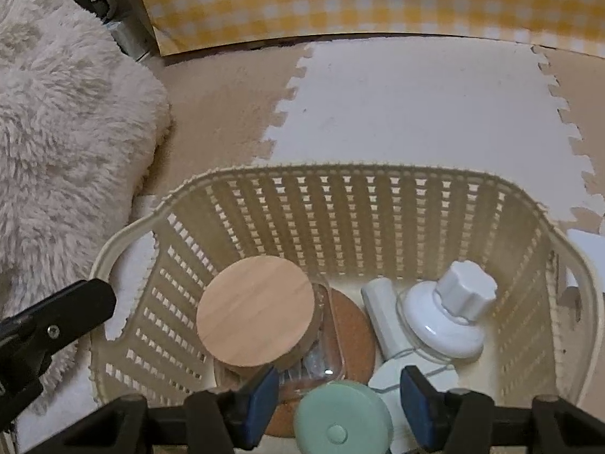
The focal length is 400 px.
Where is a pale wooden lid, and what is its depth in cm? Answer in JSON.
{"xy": [257, 310], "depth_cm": 20.8}
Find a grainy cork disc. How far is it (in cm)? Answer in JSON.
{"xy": [356, 334], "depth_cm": 22.8}
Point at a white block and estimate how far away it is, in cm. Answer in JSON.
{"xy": [596, 247], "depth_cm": 22.4}
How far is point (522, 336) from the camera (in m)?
0.179
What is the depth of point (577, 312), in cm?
22.5
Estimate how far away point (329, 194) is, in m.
0.201
